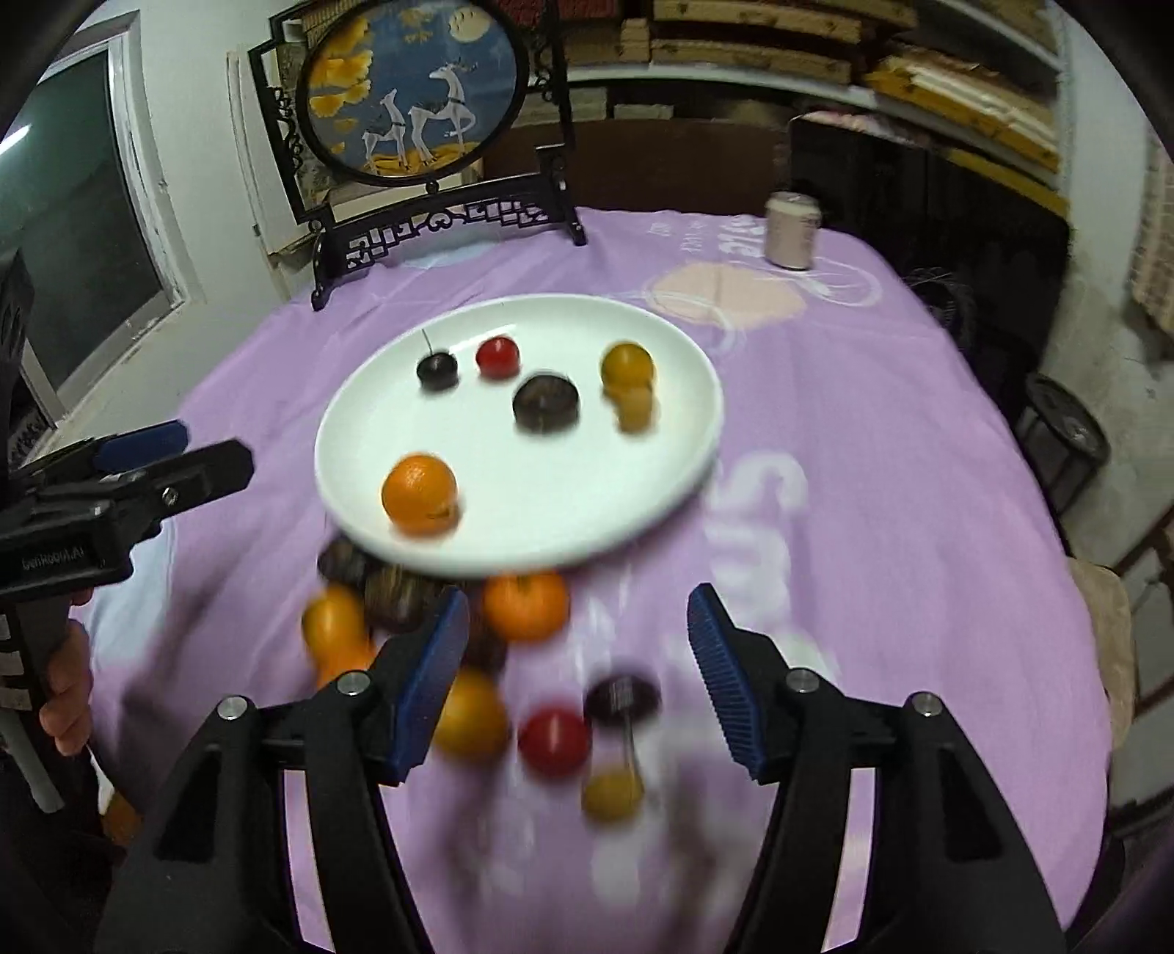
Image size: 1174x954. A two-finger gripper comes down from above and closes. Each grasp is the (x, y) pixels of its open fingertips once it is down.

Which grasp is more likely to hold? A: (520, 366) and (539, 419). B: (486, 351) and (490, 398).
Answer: B

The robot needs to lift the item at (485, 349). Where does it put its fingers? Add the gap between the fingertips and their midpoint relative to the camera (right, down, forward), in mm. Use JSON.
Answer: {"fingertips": [[466, 360], [541, 376]], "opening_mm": 70, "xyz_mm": [-59, -82, 324]}

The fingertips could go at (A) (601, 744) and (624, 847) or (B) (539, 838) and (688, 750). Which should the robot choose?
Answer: B

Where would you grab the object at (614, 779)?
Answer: [[546, 848], [675, 732]]

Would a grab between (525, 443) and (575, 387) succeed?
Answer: Yes

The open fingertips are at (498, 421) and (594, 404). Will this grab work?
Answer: Yes

